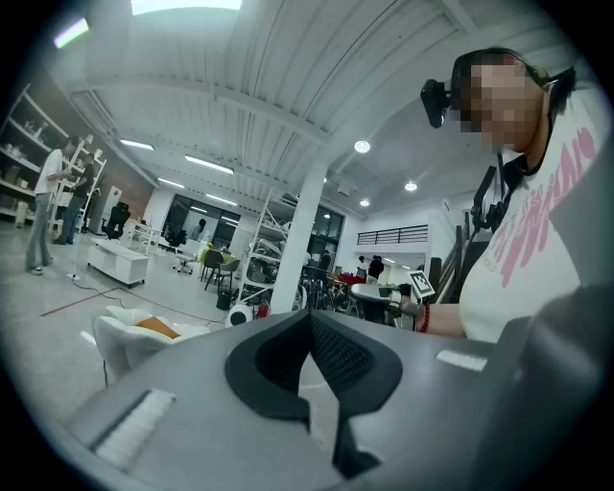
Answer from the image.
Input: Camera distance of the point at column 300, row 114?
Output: approx. 158.3 centimeters
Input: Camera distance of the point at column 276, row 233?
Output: approx. 236.6 centimeters
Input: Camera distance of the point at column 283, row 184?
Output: approx. 354.8 centimeters
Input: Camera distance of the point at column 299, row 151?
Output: approx. 233.3 centimeters
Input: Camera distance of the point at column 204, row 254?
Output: approx. 295.6 centimeters
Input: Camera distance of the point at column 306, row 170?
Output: approx. 283.7 centimeters
